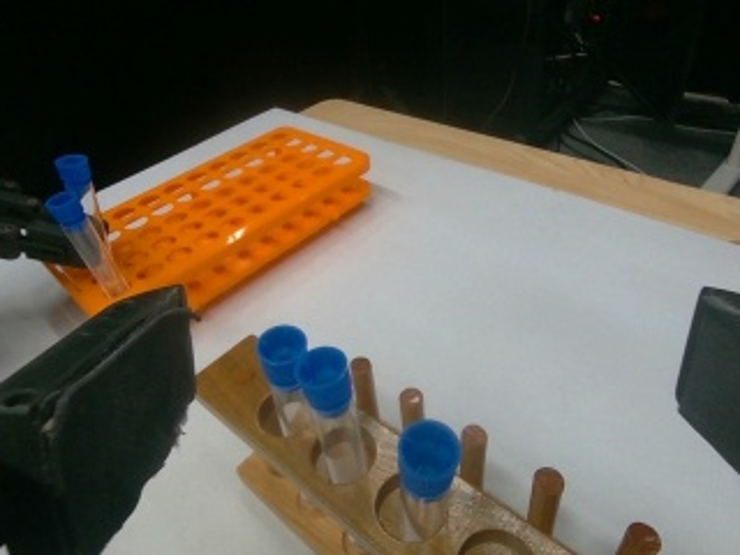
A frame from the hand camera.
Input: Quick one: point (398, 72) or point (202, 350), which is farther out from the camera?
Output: point (398, 72)
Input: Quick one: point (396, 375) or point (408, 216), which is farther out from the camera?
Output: point (408, 216)
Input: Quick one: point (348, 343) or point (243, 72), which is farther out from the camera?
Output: point (243, 72)
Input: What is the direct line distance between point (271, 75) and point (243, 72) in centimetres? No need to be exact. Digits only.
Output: 11
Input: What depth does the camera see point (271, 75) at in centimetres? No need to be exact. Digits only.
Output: 140
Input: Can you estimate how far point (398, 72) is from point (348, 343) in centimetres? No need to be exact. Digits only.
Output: 148
